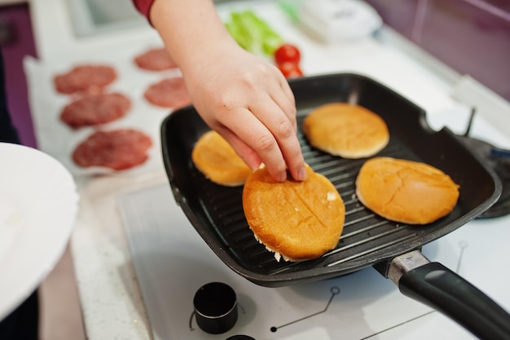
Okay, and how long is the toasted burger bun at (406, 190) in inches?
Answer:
4.0 in.
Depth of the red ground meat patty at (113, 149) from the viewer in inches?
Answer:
32.3 in.
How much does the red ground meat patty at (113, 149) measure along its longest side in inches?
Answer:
3.9 in.
